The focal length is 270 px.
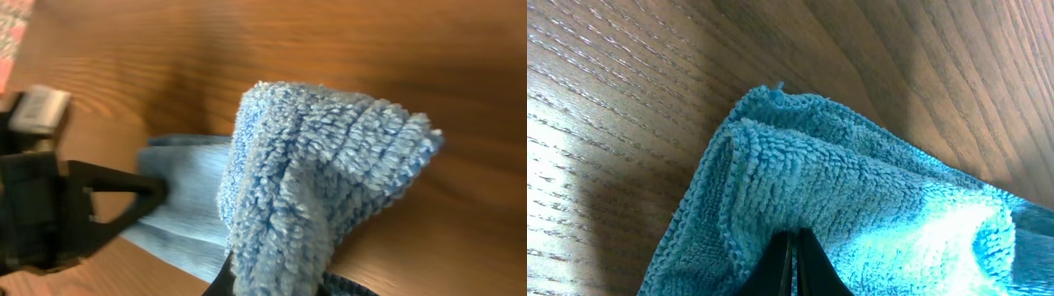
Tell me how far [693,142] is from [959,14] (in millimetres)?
121

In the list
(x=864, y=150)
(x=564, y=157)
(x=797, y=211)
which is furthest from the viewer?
(x=864, y=150)

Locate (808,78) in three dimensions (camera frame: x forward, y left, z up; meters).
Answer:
(0.089, -0.005, 0.024)

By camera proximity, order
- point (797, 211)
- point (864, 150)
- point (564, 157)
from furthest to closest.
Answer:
point (864, 150)
point (797, 211)
point (564, 157)

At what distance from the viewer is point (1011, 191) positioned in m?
0.178

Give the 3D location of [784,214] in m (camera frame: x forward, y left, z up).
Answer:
(0.083, 0.003, -0.021)

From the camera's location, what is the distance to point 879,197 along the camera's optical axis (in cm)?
9.7

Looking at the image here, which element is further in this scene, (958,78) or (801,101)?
(958,78)

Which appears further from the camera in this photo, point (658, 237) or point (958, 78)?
point (958, 78)

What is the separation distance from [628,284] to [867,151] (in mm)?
92

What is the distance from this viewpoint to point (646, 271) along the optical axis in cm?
7.8

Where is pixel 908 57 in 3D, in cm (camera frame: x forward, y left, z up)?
(10.6, -4.6, 3.7)

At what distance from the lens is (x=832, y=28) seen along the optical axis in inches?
3.48

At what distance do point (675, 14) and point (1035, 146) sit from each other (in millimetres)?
226

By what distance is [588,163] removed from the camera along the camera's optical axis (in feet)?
0.220

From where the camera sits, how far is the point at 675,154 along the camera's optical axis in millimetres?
76

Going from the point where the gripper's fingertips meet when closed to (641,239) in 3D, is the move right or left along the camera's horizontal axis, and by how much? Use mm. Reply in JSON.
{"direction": "left", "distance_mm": 43}

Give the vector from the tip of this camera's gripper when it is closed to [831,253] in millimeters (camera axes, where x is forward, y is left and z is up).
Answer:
(6, -16, -6)

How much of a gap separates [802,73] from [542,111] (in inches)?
2.68

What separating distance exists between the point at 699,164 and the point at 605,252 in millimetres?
35

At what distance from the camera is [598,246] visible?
0.239ft

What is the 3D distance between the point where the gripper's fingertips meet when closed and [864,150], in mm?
45

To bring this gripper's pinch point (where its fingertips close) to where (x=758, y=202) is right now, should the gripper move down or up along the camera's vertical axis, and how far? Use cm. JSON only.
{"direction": "up", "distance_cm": 1.8}

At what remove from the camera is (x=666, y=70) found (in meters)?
0.070

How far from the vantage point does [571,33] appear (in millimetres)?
60

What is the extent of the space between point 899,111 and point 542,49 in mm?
113

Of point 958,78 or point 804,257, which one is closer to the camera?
point 804,257
